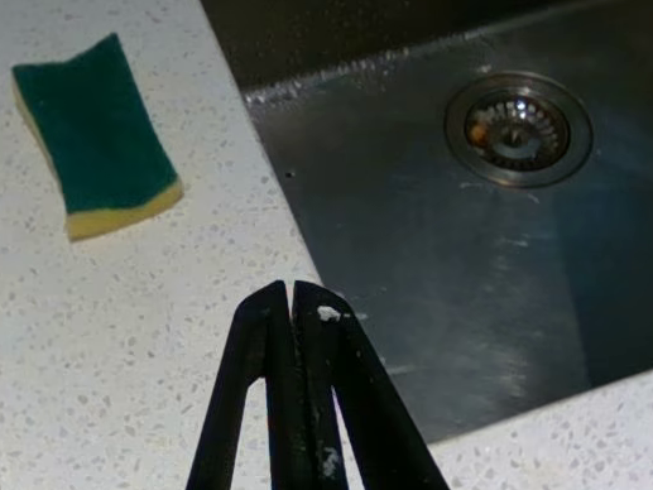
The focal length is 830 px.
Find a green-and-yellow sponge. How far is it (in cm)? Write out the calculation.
Position in the image: (96, 135)
Edges: (46, 156), (149, 117)
Size in the image = √((149 - 46)² + (156 - 117)²) = 110 px
Physical size ≈ 5.1 cm
Distance = focal length × physical size / size in the image = 830 × 5.1 / 110 = 38.5 cm
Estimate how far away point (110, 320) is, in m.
0.36
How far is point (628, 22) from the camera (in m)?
0.72
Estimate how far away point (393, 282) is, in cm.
61.8
